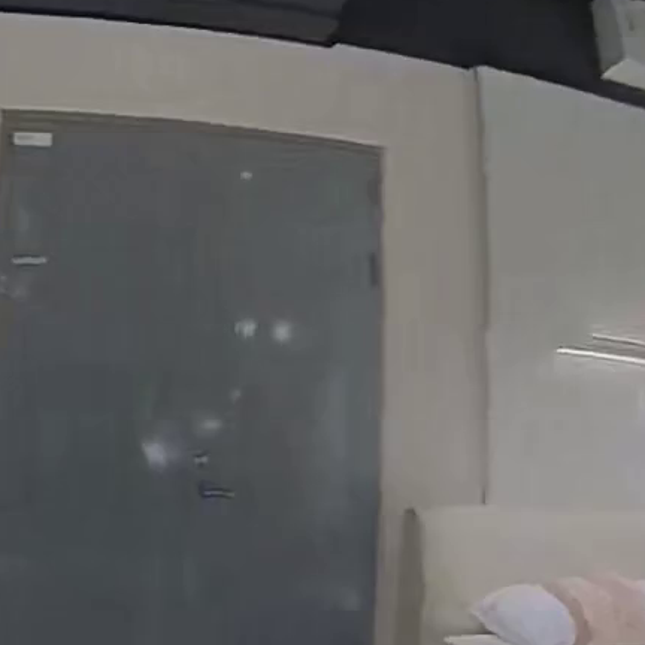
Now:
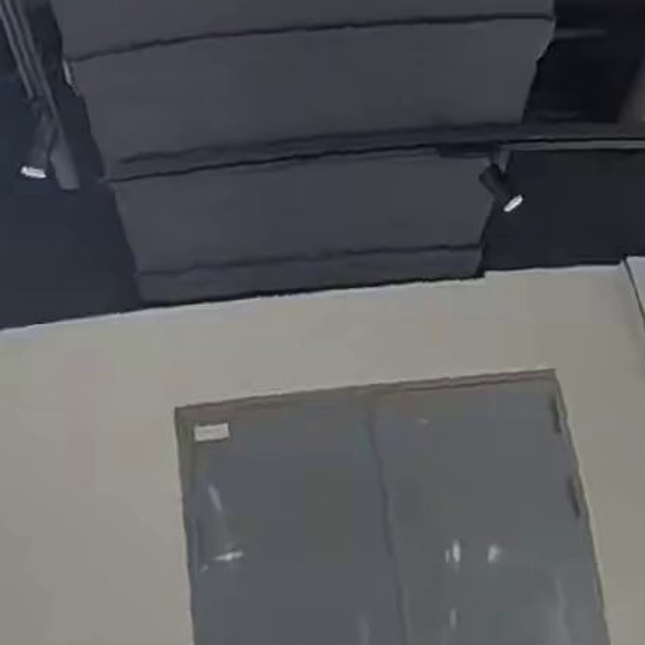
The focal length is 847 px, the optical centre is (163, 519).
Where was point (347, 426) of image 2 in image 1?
[168, 157]
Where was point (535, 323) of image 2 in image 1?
[374, 101]
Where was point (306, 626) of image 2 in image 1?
[95, 340]
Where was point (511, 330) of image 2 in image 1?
[348, 102]
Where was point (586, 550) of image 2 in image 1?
[377, 321]
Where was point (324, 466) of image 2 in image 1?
[138, 191]
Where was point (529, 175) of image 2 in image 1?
out of view
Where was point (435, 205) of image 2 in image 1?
out of view
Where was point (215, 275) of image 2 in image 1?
out of view
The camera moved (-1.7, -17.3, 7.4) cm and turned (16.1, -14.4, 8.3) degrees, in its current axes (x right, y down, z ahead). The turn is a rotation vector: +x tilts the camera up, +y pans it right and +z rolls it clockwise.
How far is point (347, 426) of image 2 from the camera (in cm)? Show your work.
Same point in image 1: (168, 157)
Lens distortion: too large to triangulate
Depth ≈ 301.9 cm
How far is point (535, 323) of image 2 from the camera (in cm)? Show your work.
Same point in image 1: (374, 101)
Lens distortion: too large to triangulate
Depth ≈ 303.9 cm
